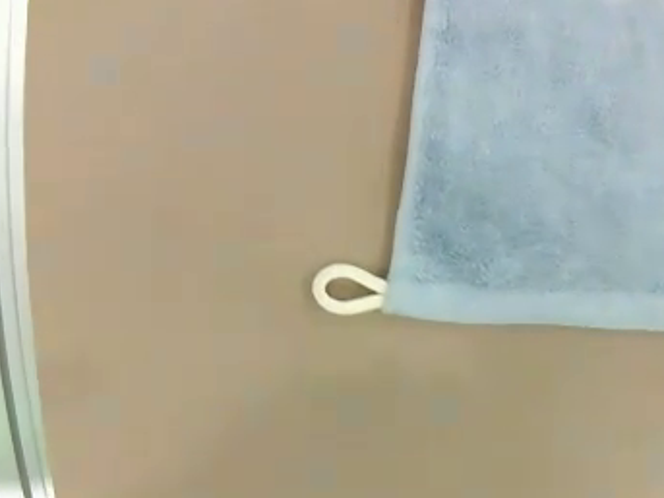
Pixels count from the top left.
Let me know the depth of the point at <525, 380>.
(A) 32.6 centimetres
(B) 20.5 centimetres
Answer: A
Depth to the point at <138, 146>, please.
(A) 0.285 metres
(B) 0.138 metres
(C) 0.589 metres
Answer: A
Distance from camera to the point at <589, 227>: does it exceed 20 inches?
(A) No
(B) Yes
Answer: A
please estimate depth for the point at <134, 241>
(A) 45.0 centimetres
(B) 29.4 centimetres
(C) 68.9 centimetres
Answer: B
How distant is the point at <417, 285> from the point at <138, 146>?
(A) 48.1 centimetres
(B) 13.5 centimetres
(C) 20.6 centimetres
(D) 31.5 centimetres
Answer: B
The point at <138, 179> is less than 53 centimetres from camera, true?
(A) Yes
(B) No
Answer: A
